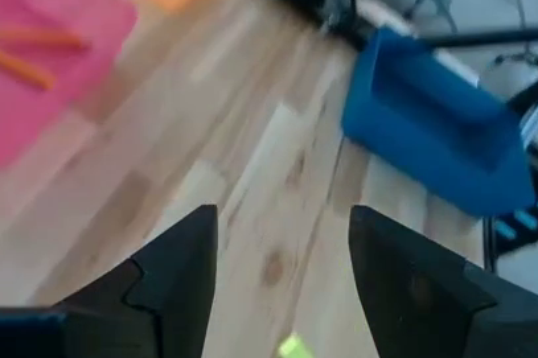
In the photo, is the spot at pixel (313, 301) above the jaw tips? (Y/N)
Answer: N.
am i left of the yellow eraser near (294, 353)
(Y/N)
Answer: Y.
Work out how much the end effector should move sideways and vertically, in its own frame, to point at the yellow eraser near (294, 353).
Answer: Go 0.9 in right and 8.4 in down.
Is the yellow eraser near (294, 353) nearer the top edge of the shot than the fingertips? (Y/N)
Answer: N.
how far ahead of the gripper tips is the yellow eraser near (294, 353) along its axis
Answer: Close to 6.8 in.
